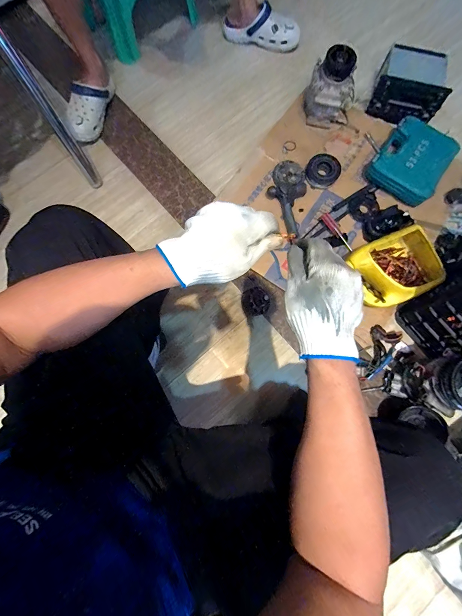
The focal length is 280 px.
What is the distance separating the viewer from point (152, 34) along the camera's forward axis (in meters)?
1.08

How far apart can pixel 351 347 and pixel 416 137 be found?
0.94 metres

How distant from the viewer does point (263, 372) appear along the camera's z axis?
30.82 inches

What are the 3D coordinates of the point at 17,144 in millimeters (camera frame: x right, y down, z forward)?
(-716, -548, 936)

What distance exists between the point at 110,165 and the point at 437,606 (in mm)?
1503

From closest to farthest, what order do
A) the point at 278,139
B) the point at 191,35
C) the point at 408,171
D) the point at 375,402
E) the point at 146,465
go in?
the point at 146,465 < the point at 375,402 < the point at 408,171 < the point at 278,139 < the point at 191,35

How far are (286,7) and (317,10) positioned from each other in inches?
5.74

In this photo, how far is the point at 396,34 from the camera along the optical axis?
1.10m

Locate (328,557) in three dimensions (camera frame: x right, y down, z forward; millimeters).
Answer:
(85, 217, 243)

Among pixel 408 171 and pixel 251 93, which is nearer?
pixel 408 171

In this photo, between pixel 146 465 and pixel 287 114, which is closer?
pixel 146 465

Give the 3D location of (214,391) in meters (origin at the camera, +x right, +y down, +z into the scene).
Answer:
(-0.044, 0.230, 0.769)

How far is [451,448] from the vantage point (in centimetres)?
62.4

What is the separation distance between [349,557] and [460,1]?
1918 millimetres

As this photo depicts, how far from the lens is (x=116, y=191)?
0.90m

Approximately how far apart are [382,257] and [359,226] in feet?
0.40

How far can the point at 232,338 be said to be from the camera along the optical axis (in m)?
0.80

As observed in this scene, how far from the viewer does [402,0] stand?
3.817 feet

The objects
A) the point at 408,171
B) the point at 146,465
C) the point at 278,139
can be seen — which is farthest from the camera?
the point at 278,139

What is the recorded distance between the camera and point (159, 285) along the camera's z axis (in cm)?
32.1

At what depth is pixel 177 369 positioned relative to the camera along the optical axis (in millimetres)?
779

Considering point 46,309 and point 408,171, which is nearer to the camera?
point 46,309

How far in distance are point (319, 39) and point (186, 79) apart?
0.54 meters
